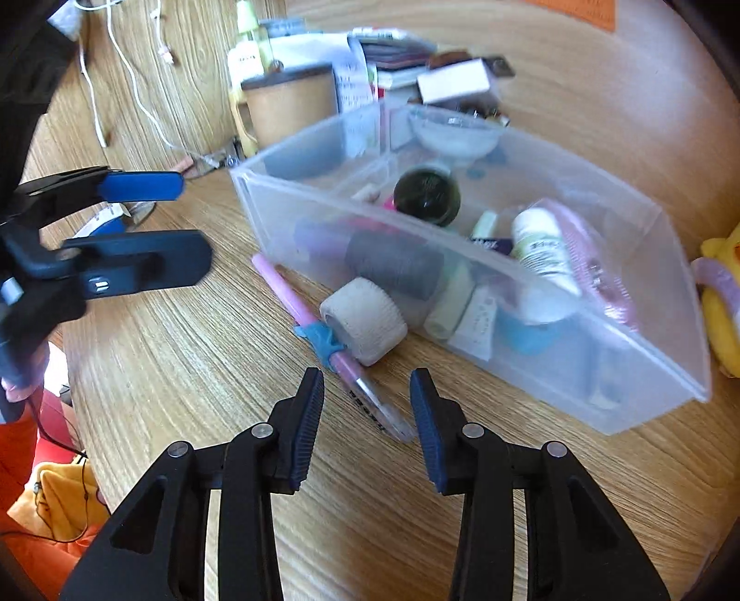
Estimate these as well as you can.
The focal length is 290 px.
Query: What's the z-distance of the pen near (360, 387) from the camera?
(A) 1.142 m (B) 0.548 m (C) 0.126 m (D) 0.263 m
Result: C
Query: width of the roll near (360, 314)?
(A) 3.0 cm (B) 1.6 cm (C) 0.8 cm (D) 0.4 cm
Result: A
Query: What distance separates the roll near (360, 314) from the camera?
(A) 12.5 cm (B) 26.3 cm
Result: A
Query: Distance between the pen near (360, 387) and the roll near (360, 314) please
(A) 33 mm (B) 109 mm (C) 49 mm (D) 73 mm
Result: A
